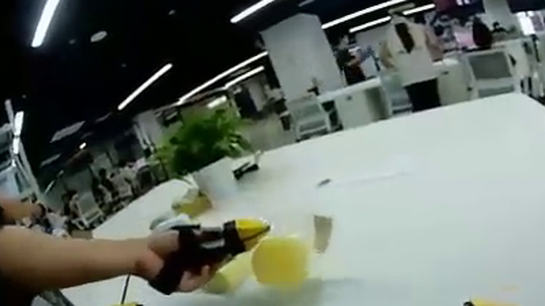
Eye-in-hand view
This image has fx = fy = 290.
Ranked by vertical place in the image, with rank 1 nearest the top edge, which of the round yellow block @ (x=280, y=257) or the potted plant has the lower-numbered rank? the potted plant
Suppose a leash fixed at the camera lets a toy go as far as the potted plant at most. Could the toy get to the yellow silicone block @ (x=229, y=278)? yes
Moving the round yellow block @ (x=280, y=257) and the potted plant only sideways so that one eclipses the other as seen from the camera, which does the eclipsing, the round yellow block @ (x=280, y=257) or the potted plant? the round yellow block
